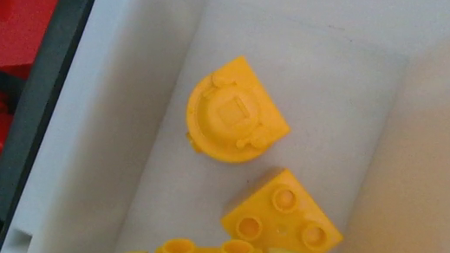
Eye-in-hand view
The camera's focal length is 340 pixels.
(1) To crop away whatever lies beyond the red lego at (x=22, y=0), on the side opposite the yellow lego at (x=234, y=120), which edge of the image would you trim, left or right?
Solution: left
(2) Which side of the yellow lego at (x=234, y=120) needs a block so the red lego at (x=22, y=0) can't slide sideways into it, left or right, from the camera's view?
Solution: left
